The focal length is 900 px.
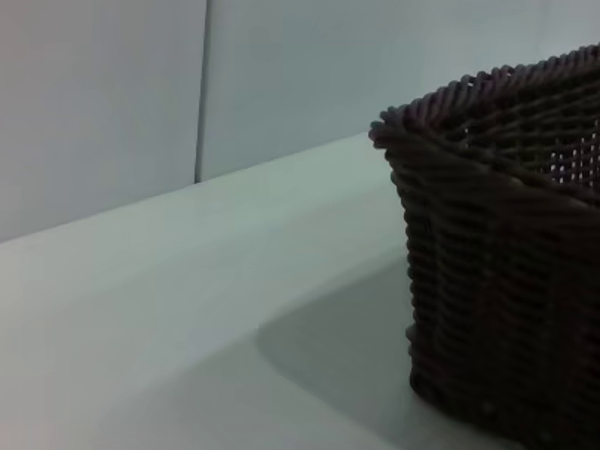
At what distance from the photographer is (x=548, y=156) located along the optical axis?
517 mm

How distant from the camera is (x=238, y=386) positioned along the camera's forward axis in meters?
0.43

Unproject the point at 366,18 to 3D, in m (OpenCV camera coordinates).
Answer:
(0.050, -0.157, 0.688)

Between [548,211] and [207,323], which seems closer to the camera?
[548,211]

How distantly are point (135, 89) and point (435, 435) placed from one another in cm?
27.7

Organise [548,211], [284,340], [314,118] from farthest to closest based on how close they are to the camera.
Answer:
[314,118] > [284,340] > [548,211]

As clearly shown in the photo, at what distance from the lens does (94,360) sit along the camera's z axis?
1.424 ft

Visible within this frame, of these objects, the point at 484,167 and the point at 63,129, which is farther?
the point at 63,129

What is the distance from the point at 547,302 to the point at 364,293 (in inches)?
6.94

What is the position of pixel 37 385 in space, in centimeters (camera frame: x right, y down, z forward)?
(-11.9, 7.3, 41.1)

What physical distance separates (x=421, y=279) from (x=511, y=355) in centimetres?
5.1

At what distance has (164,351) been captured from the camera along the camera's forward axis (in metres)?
0.45

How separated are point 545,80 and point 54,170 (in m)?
0.28

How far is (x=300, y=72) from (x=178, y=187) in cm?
12.7

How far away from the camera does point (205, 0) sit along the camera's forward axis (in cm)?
56.4

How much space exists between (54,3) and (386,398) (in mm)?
271

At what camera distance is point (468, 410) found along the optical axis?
418mm

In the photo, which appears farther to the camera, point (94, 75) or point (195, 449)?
point (94, 75)

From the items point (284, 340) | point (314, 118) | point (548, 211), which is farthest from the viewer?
point (314, 118)

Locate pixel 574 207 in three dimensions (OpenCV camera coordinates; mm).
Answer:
(97, -6, 326)

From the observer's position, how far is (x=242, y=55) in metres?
0.61

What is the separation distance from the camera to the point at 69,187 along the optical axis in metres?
0.54

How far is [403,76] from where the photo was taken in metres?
0.76
